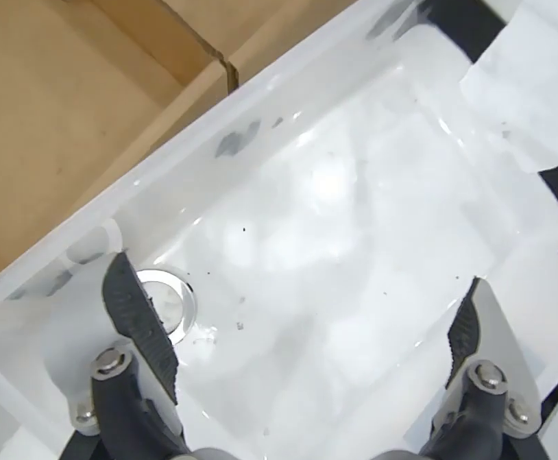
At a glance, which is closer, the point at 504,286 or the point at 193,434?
the point at 193,434

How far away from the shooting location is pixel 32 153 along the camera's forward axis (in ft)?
0.689

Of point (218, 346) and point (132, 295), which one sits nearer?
point (132, 295)

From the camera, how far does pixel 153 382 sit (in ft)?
0.264

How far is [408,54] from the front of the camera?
0.241m

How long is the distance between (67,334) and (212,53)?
5.36 inches

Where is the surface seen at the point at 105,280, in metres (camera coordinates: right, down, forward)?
(-0.051, 0.015, 0.098)

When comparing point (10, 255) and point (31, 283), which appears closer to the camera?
point (31, 283)

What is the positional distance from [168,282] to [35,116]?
0.429 feet

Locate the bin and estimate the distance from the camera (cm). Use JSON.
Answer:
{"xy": [259, 84], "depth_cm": 14.5}

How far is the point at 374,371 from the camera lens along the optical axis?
221mm

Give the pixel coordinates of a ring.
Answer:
(177, 302)

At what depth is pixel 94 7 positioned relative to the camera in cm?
22.1

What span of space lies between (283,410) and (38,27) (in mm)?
291

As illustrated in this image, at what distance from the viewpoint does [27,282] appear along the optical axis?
12.2 cm

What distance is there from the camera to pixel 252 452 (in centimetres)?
20.4

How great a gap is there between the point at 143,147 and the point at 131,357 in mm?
102

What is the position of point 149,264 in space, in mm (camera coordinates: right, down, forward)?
(-79, 21, 204)

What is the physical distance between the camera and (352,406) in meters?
0.216
